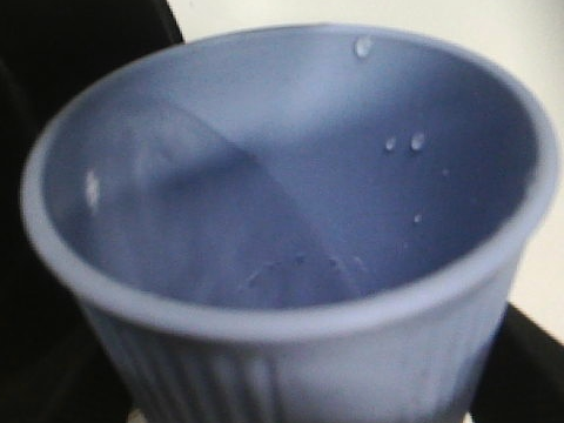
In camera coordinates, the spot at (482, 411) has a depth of 0.106 meters.
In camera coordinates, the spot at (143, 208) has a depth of 0.131 meters.
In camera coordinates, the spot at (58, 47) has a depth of 0.217 meters.
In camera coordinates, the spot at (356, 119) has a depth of 0.138 meters.
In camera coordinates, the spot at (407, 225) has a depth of 0.136 meters.
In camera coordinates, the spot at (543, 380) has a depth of 0.083 meters.
